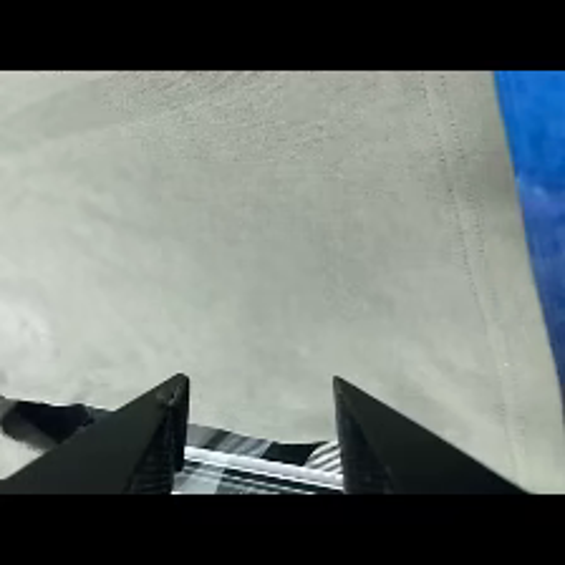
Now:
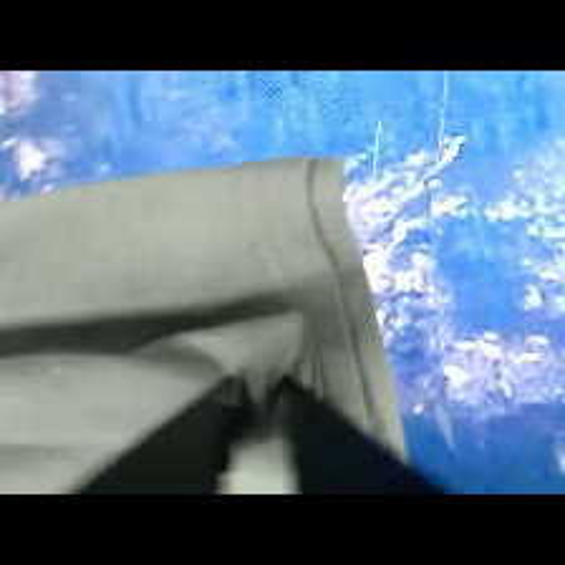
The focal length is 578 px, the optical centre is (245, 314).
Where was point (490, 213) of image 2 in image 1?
out of view
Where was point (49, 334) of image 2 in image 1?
out of view
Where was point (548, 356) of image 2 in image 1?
out of view
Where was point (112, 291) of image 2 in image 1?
out of view
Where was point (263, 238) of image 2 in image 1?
out of view
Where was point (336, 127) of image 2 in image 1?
out of view
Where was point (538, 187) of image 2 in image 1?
out of view
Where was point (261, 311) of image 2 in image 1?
out of view
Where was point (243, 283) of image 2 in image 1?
out of view
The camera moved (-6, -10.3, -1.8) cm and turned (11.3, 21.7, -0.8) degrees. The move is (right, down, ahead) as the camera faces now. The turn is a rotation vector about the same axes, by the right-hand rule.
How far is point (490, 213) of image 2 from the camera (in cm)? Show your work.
Same point in image 1: out of view, so can't triangulate
Estimated depth ≈ 19.1 cm
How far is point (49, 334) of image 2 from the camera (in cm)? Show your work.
Same point in image 1: out of view, so can't triangulate
Estimated depth ≈ 23.1 cm
